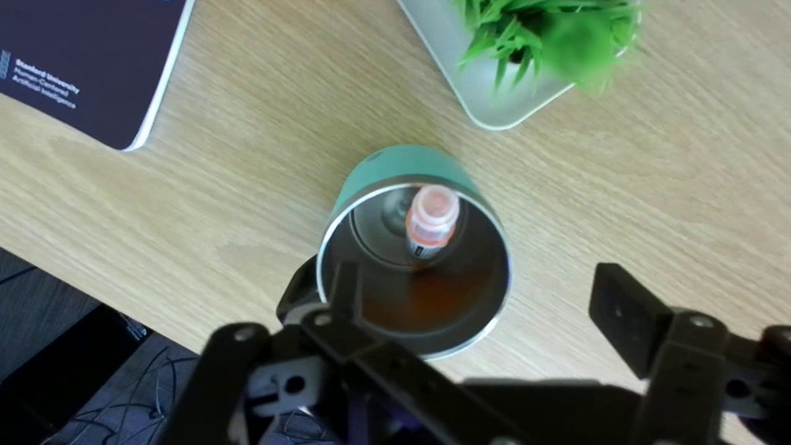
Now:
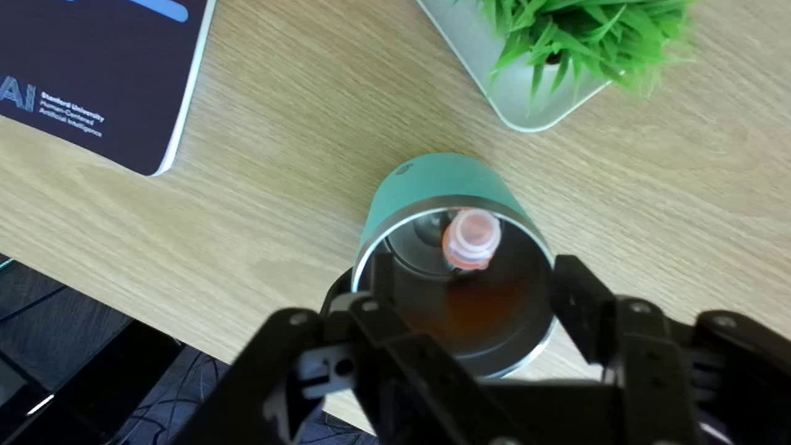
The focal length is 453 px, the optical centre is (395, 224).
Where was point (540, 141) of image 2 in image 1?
[504, 140]
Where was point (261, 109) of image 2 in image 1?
[239, 92]
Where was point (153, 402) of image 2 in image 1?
[104, 406]
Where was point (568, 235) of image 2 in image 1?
[526, 232]
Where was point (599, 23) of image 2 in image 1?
[558, 23]
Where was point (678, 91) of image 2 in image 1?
[631, 101]
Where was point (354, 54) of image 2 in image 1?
[332, 45]
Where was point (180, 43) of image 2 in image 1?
[162, 22]
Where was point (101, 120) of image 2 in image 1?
[76, 91]
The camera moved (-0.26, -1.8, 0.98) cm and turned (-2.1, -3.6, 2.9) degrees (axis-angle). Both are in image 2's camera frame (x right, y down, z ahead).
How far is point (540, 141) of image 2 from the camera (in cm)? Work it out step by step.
Same point in image 1: (504, 140)
Lens distortion: small
Without the rotation = (504, 140) rotated by (2.1, 3.6, -2.9) degrees = (531, 115)
Disparity in y = 115 - 141 = -26 px
Pixels from centre = 115 - 224 = -109 px
Depth = (focal length * move down - pixels from centre * move ahead) / disparity = (453 * (-1.8) - (-109) * 0.98) / (-26) = (-815.4 - (-106.82)) / (-26) = -708.58 / (-26) = 27.3 cm
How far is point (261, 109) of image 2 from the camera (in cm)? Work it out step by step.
Same point in image 1: (239, 92)
Lens distortion: small
Without the rotation = (239, 92) rotated by (2.1, 3.6, -2.9) degrees = (262, 84)
Disparity in y = 84 - 109 = -25 px
Pixels from centre = 84 - 224 = -140 px
Depth = (focal length * move down - pixels from centre * move ahead) / disparity = (453 * (-1.8) - (-140) * 0.98) / (-25) = (-815.4 - (-137.2)) / (-25) = -678.2 / (-25) = 27.1 cm
